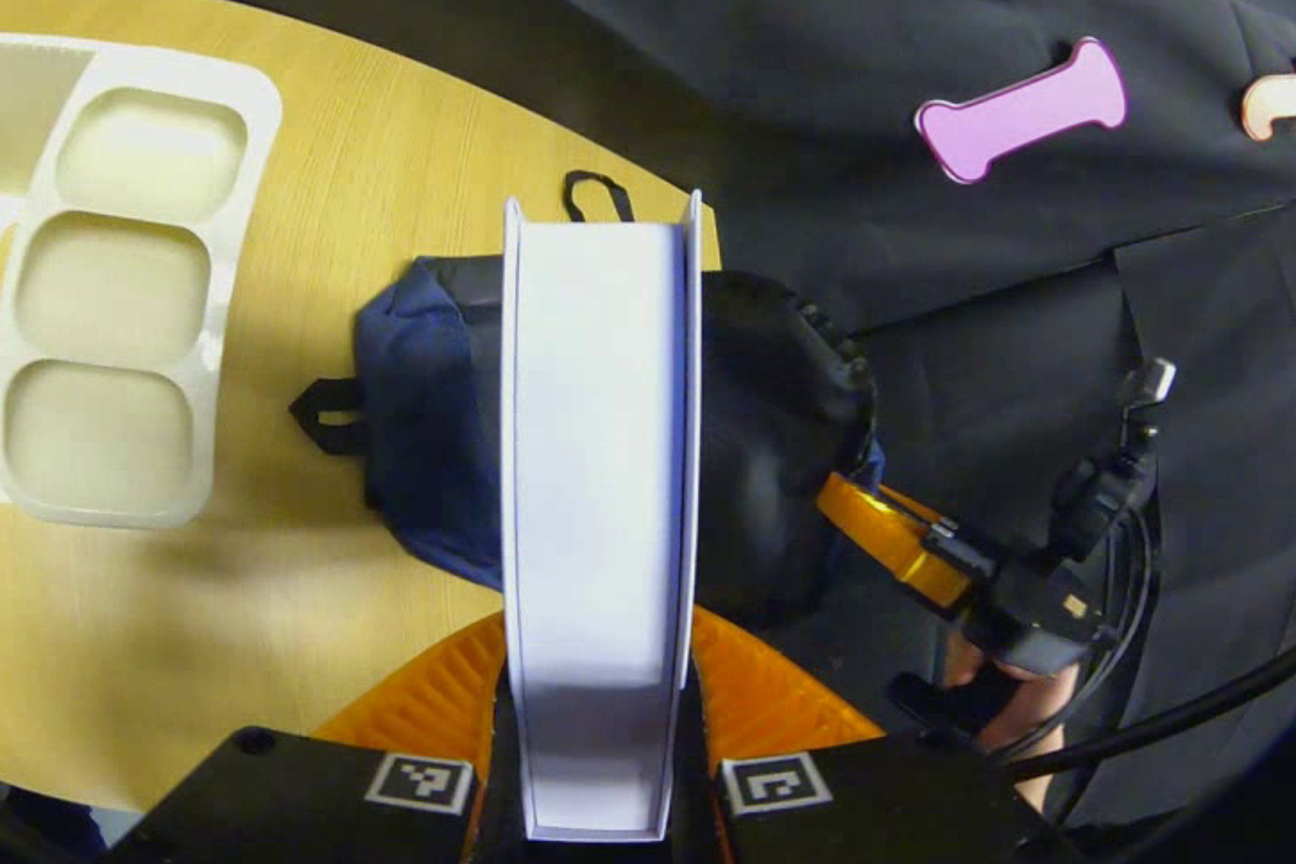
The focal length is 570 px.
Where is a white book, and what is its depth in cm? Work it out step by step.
Location: (602, 278)
Edges: (501, 516), (695, 518)
Size in pixels = √((695 - 501)² + (518 - 516)²) = 194 px
True size ≈ 3.9 cm
Depth = focal length · true size / size in pixels = 570 · 3.9 / 194 = 11.5 cm
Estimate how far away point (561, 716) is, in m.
0.107
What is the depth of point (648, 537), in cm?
11.0
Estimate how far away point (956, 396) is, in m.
0.746
